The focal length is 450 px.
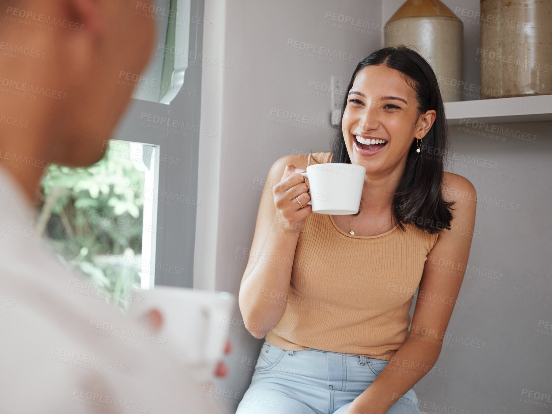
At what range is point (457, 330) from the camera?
157 centimetres

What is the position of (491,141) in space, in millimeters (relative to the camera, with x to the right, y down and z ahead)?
(722, -218, 1504)

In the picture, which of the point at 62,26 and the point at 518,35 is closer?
the point at 62,26

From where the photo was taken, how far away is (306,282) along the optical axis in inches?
40.8

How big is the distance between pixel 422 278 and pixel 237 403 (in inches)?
21.5

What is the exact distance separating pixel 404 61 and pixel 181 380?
0.98 m

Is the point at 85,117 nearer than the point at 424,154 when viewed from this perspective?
Yes

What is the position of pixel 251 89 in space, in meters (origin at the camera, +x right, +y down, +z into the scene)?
(-0.06, -0.28, 1.09)

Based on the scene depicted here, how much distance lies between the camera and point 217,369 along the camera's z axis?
39.8 inches

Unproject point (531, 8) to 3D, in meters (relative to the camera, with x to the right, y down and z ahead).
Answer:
(0.67, -0.52, 1.17)

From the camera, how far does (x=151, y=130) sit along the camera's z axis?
0.86m

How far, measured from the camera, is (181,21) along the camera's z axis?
3.02ft

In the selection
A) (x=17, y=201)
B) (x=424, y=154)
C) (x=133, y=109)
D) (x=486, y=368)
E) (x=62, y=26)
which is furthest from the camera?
(x=486, y=368)

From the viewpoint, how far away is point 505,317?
1.50 meters

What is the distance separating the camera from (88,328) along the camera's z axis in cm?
22

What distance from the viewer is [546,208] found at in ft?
4.71

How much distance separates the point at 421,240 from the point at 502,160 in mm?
614

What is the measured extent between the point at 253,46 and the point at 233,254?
50 centimetres

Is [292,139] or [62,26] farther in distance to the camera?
[292,139]

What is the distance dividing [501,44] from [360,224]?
0.65 meters

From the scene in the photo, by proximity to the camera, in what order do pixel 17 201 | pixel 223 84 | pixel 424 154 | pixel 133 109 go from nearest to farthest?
1. pixel 17 201
2. pixel 133 109
3. pixel 223 84
4. pixel 424 154

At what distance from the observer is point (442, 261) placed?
110cm

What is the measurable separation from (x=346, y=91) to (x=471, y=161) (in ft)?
2.08
